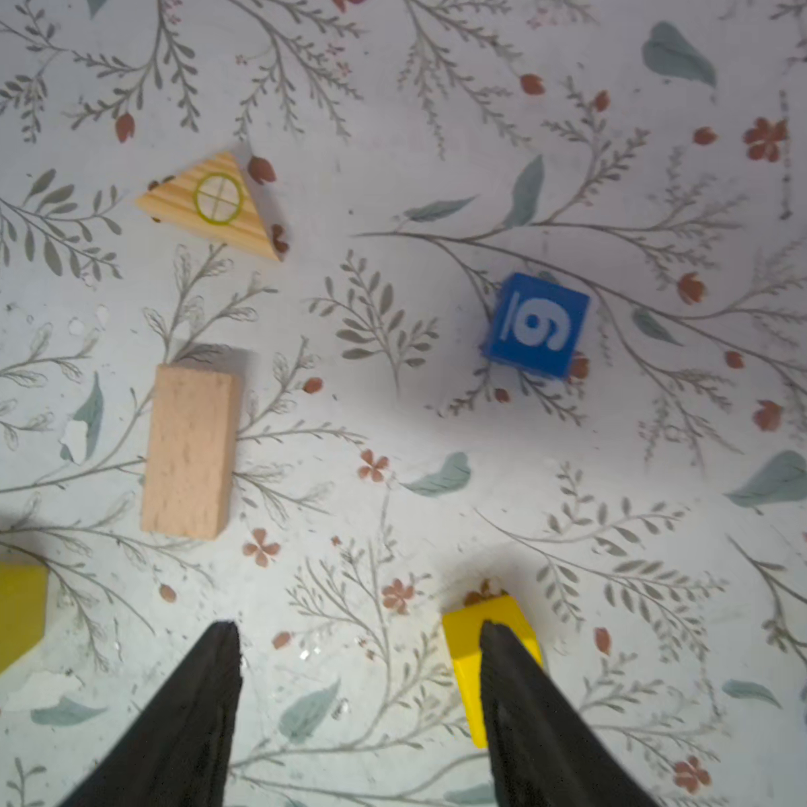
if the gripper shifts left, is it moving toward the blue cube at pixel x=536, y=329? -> no
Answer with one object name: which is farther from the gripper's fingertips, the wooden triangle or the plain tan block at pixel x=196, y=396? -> wooden triangle
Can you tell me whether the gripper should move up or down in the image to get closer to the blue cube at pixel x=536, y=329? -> up
